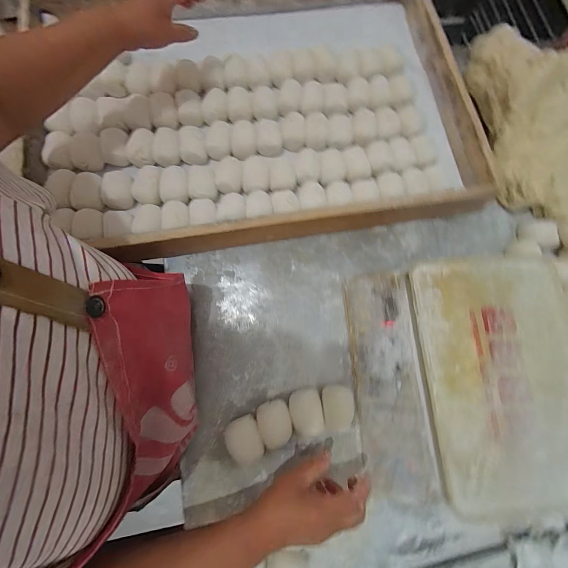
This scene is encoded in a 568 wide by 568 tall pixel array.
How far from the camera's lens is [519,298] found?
41.7cm

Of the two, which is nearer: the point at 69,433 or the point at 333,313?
the point at 69,433

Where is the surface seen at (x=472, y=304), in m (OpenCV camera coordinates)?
(0.277, 0.030, 0.411)

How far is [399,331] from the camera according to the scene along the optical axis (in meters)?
0.419

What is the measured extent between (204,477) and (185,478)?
0.027m

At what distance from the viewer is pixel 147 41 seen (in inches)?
15.88

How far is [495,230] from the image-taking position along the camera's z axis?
1.813ft

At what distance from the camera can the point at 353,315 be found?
1.569 ft

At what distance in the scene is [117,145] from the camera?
488 mm

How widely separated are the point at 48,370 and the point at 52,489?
88 millimetres

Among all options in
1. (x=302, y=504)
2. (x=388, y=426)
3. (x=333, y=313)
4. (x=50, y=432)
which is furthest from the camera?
(x=333, y=313)

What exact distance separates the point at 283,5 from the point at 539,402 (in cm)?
87.9

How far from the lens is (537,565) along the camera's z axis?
0.391 meters

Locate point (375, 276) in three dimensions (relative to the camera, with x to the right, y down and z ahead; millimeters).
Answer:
(150, -13, 458)

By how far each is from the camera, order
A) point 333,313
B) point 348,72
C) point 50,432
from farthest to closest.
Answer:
point 348,72 → point 333,313 → point 50,432

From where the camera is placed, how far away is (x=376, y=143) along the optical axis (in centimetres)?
53.0

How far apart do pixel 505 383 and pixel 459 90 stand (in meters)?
0.540

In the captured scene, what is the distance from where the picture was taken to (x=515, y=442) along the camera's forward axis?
368mm

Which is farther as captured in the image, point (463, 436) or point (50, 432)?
point (463, 436)

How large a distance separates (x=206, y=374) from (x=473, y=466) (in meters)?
0.390

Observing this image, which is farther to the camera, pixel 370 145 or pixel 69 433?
pixel 370 145

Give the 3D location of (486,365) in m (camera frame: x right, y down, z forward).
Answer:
(0.281, 0.113, 0.388)

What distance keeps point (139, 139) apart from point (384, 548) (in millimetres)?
776
